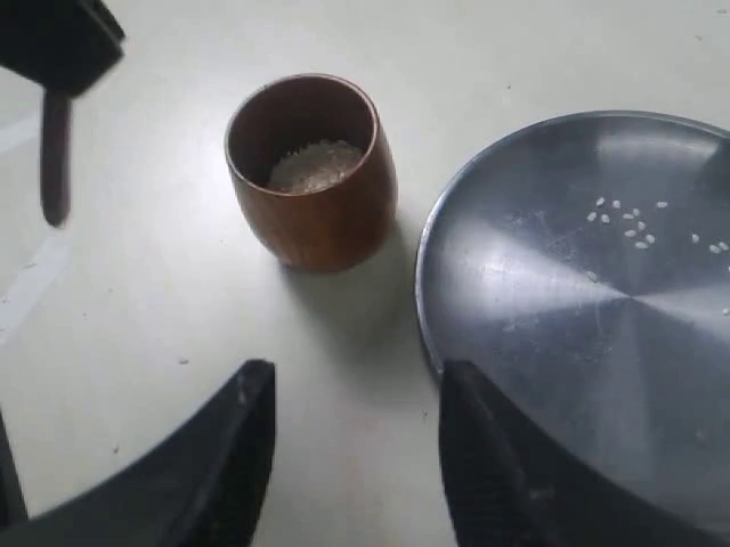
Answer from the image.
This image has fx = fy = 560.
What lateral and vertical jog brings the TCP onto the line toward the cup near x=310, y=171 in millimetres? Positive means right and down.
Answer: -23, -12
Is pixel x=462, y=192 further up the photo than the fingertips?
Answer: yes
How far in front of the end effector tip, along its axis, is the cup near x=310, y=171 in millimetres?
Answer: 167
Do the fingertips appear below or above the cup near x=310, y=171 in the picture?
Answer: below
